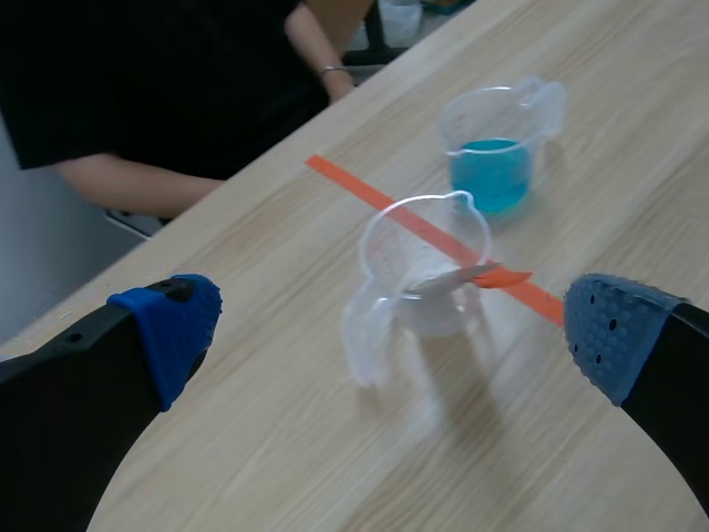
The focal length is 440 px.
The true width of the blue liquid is 72mm.
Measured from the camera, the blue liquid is 385mm away.
